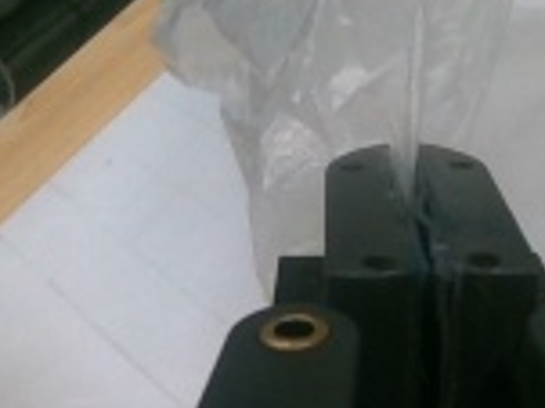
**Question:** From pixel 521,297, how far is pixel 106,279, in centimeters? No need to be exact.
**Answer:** 24 cm

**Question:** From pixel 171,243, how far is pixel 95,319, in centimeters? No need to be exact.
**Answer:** 4 cm

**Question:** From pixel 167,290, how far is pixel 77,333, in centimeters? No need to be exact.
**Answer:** 4 cm

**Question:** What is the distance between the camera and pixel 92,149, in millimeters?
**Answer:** 359 mm

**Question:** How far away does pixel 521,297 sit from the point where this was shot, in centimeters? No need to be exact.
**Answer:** 8 cm

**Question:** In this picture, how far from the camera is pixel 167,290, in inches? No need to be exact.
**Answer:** 11 in

